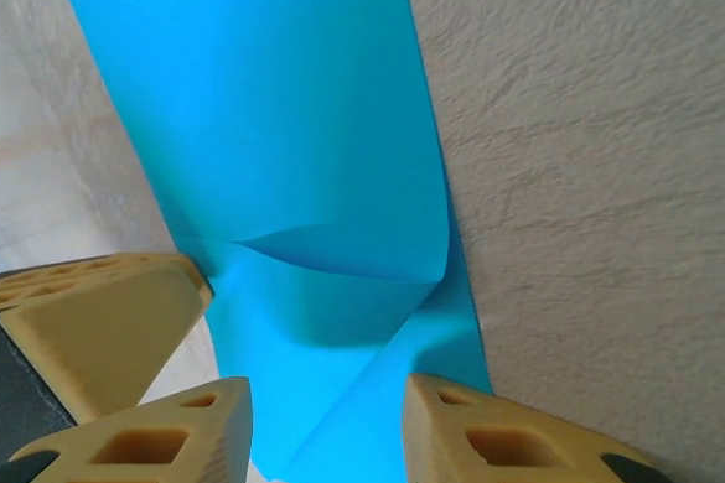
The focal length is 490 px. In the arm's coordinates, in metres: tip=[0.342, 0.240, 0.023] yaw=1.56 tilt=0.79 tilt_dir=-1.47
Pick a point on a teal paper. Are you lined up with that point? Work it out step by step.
Teal paper: at (255, 51)
Where the gripper would land if lowered straight down: (362, 370)
Gap right in the image ≈ -0.028 m
Gap up in the image ≈ 0.059 m
Image right, in the arm's axes = (cos(yaw), sin(yaw)) = (cos(1.56), sin(1.56)) = (0.011, 1.000)
Image up, in the arm's axes = (-sin(yaw), cos(yaw)) = (-1.000, 0.011)
Move = gap right · image right + gap up · image up = -0.028 · (0.011, 1.000) + 0.059 · (-1.000, 0.011) = (-0.059, -0.027) m
New position = tip + move = (0.342, 0.240) + (-0.059, -0.027) = (0.283, 0.213) m
Distance to move = √((-0.059)² + (-0.027)²) = 0.065 m
Lined up (within 0.02 m)? 0.065 ≥ 0.02, so no
